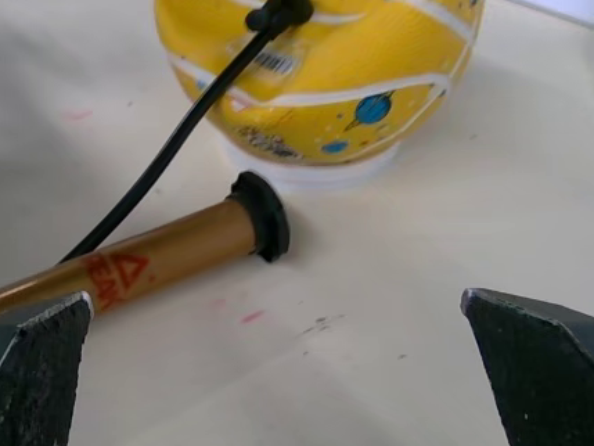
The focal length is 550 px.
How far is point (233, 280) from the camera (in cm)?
27.7
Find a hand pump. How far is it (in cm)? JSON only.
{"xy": [108, 277], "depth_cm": 23.6}
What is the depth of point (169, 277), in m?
0.249
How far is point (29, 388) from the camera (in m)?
0.075
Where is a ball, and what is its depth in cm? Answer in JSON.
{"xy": [337, 40], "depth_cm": 25.5}
